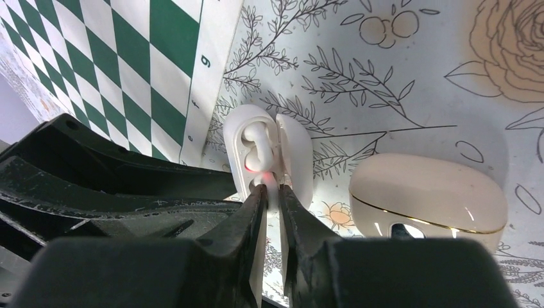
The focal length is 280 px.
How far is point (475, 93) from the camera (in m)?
0.087
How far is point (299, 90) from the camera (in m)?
0.126
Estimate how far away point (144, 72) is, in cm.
19.6
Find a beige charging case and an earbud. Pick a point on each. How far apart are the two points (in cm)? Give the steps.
Beige charging case: pixel (425, 194), depth ≈ 9.4 cm
Earbud: pixel (259, 158), depth ≈ 14.1 cm
Difference in the image plane ≈ 6.0 cm
Depth difference = 14.1 - 9.4 = 4.7 cm
Total distance = sqrt(difference in the image plane^2 + depth difference^2) = sqrt(6.0^2 + 4.7^2) = 7.6 cm
